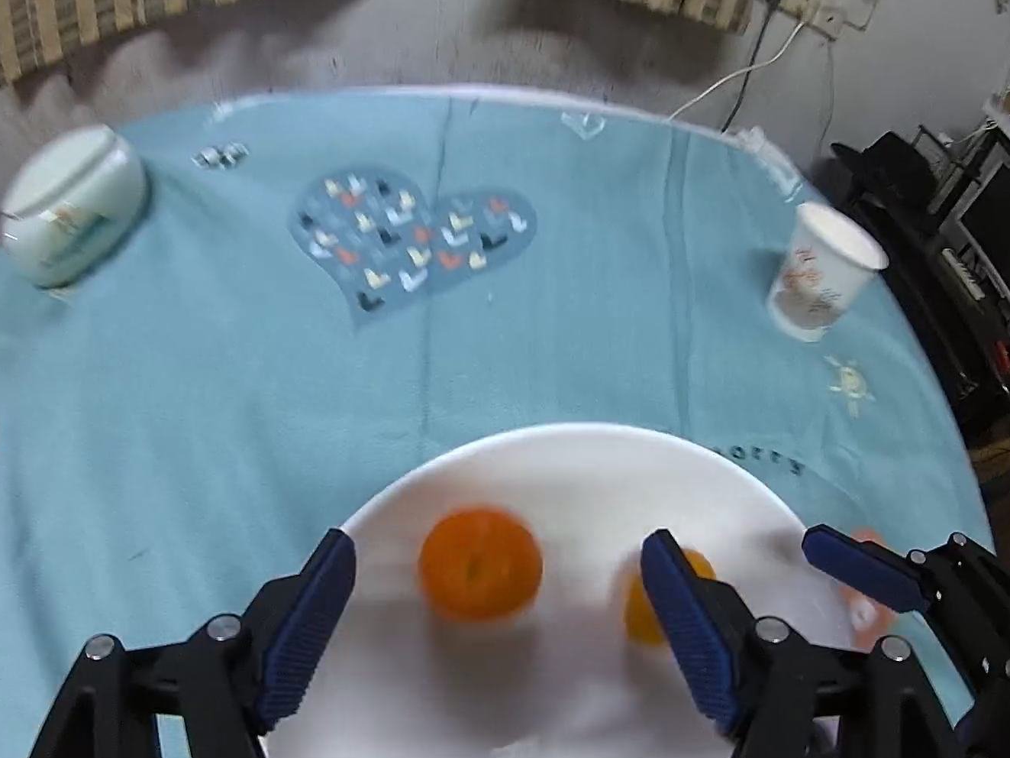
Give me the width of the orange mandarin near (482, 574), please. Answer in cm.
about 4.5 cm
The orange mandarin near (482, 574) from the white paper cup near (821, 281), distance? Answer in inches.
about 10.8 in
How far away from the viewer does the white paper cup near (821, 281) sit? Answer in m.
about 0.245 m
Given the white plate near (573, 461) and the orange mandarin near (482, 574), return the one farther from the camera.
the white plate
